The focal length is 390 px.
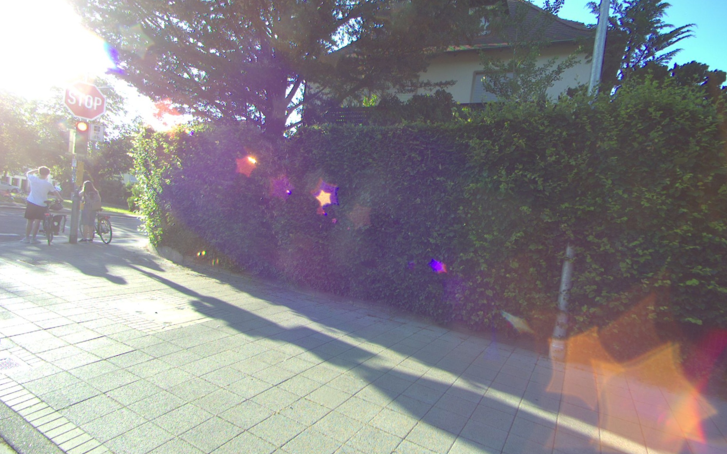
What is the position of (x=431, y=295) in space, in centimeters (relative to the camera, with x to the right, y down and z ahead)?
(100, 98, 566)

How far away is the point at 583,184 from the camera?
4.67m

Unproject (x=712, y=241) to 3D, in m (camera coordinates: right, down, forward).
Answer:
(3.60, 0.14, 3.99)

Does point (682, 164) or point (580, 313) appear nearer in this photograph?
point (682, 164)

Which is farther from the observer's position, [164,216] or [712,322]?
[164,216]

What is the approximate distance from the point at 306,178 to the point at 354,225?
47.7 inches

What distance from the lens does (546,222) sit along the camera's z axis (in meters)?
4.79

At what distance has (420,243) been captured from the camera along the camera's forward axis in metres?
5.67

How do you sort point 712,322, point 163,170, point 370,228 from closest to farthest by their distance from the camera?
1. point 712,322
2. point 370,228
3. point 163,170

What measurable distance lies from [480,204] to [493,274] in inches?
36.2

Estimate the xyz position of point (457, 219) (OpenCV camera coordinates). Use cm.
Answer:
(132, -10, 540)

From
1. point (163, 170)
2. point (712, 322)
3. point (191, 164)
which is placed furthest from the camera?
point (163, 170)

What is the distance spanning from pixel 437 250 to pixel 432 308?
0.83 m

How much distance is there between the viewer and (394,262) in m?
5.89

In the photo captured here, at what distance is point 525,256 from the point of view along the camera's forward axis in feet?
16.4

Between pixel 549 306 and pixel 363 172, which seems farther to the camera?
pixel 363 172

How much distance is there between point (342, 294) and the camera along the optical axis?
256 inches

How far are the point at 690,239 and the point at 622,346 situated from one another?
1354 mm

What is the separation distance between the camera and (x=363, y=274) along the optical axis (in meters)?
6.28

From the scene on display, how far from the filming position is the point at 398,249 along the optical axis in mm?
5852

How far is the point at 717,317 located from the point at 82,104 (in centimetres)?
1299

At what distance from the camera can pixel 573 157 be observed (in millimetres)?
4720

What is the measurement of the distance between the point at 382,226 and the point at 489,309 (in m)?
1.95
